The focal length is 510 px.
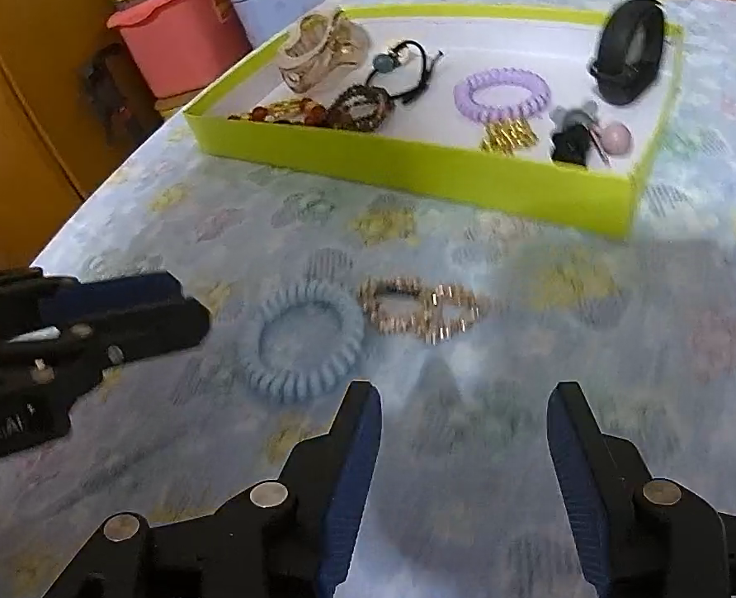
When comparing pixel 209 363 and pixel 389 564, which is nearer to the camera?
pixel 389 564

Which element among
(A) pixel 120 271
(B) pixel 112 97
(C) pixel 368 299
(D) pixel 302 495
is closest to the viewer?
(D) pixel 302 495

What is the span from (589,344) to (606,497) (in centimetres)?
9.4

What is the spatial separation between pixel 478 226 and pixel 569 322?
0.201ft

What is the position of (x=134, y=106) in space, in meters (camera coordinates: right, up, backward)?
(-0.477, 0.364, -0.879)

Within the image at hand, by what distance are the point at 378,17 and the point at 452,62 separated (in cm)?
7.9

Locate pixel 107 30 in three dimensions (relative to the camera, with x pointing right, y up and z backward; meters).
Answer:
(-0.533, 0.497, -0.793)

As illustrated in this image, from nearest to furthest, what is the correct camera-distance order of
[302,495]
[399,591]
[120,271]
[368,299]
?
1. [302,495]
2. [399,591]
3. [368,299]
4. [120,271]

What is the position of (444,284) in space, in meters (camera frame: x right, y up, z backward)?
(0.029, 0.006, -0.193)

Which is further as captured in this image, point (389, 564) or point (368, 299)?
point (368, 299)

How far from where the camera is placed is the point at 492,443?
5.87 inches

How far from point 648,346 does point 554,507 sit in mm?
63

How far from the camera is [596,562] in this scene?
2.69 inches

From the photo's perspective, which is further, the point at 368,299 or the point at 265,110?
the point at 265,110

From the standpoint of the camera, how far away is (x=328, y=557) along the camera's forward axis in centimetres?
7.4

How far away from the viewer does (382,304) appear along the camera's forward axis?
196mm

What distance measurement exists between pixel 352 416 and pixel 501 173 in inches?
4.88

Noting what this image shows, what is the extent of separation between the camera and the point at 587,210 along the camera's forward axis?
0.177 meters

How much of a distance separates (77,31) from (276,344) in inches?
35.43

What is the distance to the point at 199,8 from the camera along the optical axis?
763 millimetres

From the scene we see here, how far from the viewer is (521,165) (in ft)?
0.587

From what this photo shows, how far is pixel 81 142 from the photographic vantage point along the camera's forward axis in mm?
800

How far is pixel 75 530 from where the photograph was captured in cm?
17.3
